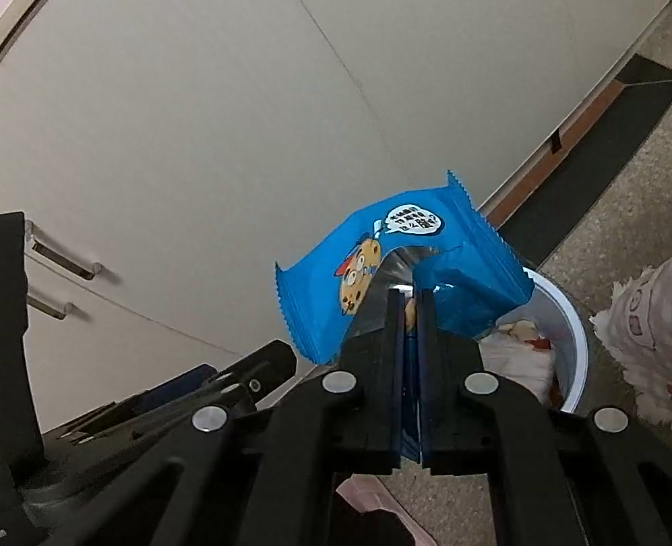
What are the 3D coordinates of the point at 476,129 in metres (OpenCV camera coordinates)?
(0.209, -0.213, 0.569)

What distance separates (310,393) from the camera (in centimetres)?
8.2

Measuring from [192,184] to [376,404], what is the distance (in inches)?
15.02

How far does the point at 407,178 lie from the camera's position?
1.858ft

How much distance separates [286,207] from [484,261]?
383mm

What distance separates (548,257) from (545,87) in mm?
309

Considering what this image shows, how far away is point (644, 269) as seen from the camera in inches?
22.89

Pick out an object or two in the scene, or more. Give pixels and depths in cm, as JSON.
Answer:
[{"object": "blue cookie wrapper", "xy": [354, 288], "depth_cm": 14.0}]

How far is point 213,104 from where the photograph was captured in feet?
1.186

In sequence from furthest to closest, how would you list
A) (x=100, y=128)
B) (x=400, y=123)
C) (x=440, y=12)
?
(x=400, y=123), (x=440, y=12), (x=100, y=128)

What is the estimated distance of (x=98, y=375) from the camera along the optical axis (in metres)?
0.511

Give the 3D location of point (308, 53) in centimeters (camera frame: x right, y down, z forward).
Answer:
(-3.4, -21.3, 37.1)

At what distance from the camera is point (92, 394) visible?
52.8 centimetres

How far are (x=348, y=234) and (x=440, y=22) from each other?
15.52 inches

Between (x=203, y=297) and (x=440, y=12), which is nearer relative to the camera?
(x=440, y=12)

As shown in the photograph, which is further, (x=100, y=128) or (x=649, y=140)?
(x=649, y=140)

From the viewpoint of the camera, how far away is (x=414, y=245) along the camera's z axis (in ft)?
0.450

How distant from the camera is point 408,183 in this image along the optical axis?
0.576 m
